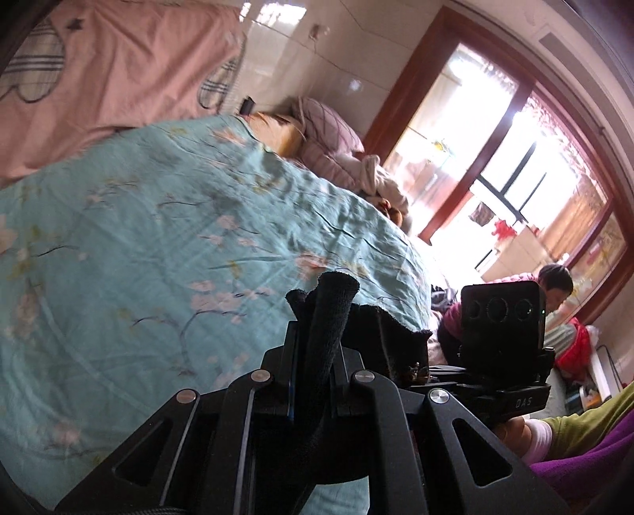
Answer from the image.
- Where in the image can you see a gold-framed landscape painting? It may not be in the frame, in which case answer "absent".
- absent
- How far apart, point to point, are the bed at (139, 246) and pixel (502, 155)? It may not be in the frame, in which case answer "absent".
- about 133.7 inches
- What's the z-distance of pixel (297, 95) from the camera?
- about 49.5 inches
